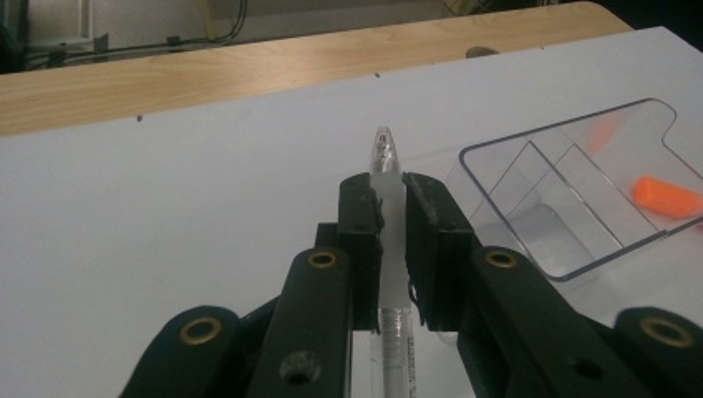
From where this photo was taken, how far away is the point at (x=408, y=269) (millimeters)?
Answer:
96 millimeters
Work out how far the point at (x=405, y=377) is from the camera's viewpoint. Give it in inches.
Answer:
3.5 inches
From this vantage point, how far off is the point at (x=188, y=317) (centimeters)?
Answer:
6.2 centimeters
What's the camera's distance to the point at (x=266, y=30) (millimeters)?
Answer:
1477 millimeters
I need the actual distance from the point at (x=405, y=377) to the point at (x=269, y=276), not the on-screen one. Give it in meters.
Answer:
0.141 meters
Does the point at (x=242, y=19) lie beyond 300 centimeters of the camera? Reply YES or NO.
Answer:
NO
